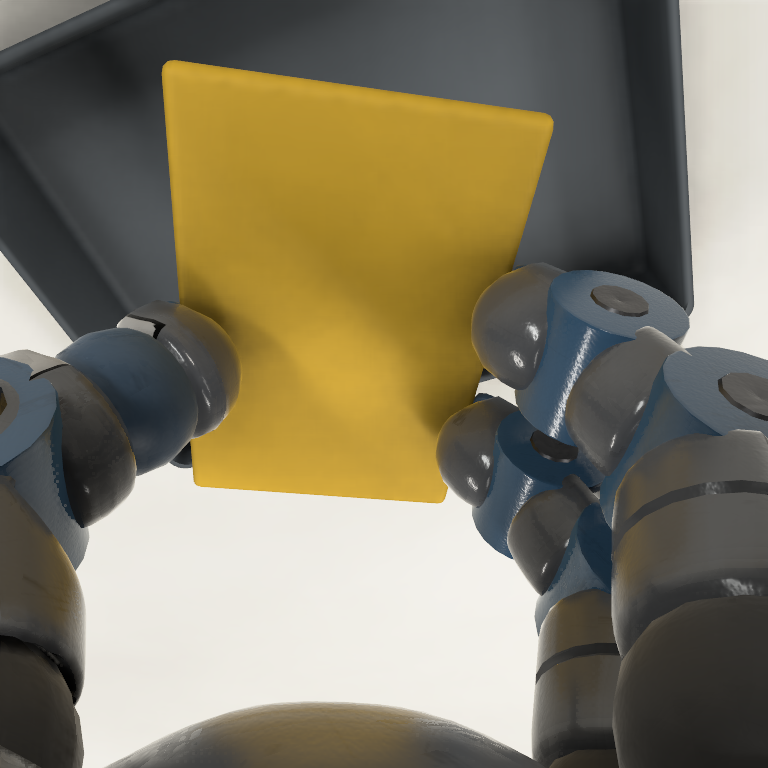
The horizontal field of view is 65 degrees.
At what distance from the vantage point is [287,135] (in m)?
0.09

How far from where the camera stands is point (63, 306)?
0.18 meters

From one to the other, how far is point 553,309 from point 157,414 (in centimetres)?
6.1

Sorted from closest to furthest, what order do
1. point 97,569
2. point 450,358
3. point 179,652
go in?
point 450,358, point 97,569, point 179,652

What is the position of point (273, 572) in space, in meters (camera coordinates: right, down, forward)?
(-0.056, 0.096, 0.308)

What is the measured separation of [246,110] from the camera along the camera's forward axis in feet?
0.30

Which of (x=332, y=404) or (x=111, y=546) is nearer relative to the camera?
(x=332, y=404)

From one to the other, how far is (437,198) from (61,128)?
135 mm

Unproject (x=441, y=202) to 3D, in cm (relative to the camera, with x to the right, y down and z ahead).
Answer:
(1.0, -3.0, 10.0)

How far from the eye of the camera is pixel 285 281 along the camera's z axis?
0.355ft

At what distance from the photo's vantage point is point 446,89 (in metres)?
0.17

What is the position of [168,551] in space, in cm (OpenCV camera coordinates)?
(-10.5, 8.2, 29.6)

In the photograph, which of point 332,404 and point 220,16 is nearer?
point 332,404

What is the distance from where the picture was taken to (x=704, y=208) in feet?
0.65

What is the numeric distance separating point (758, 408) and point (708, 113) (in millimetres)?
149

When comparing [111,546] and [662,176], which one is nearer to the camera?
[662,176]

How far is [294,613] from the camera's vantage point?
1.084 ft

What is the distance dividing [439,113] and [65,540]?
0.08m

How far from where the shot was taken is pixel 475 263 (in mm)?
107

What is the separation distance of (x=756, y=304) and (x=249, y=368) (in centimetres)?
19.4

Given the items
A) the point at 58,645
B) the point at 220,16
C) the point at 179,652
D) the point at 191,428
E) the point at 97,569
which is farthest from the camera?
the point at 179,652

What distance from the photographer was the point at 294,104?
0.296 ft

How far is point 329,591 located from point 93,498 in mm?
255
